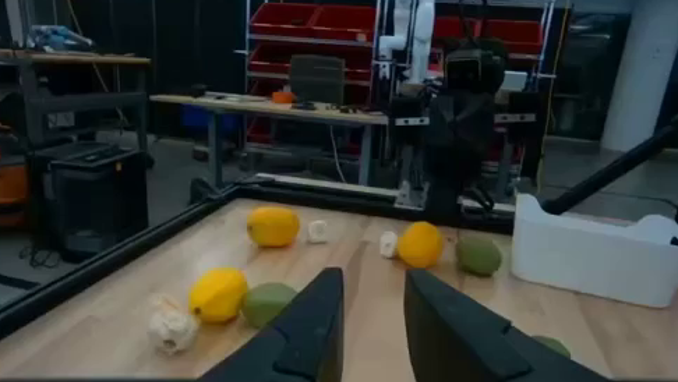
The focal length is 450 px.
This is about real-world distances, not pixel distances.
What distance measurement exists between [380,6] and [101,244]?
2606mm

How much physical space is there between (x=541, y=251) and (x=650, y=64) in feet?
15.004

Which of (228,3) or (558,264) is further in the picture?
(228,3)

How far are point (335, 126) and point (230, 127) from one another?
1064mm

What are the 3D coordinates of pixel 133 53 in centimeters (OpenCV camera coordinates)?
(-181.9, -121.1, 403.8)

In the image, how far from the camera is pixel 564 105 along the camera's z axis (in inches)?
170.79

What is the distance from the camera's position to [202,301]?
15.86 inches

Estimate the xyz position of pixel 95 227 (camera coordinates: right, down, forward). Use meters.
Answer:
(-1.229, 0.188, 2.263)

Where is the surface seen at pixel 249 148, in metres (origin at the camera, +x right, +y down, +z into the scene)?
(-0.753, -0.352, 3.809)

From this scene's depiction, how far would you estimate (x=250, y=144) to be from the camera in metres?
3.819

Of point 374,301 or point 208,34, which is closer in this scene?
point 374,301

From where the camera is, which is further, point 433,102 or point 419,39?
point 419,39

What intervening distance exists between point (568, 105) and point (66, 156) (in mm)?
4165

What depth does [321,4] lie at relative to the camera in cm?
381.0

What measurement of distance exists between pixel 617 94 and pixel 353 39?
259.9cm

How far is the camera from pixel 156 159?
413.9 cm

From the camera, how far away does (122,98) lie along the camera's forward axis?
3614mm

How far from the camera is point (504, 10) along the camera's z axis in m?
3.875

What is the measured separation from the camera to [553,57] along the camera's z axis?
3908mm

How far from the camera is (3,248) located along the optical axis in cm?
232.4

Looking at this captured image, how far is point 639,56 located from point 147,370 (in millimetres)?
4948

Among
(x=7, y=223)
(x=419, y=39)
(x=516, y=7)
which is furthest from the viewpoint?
(x=516, y=7)

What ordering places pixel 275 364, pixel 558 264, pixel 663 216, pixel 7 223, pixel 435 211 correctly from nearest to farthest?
pixel 275 364
pixel 558 264
pixel 663 216
pixel 435 211
pixel 7 223
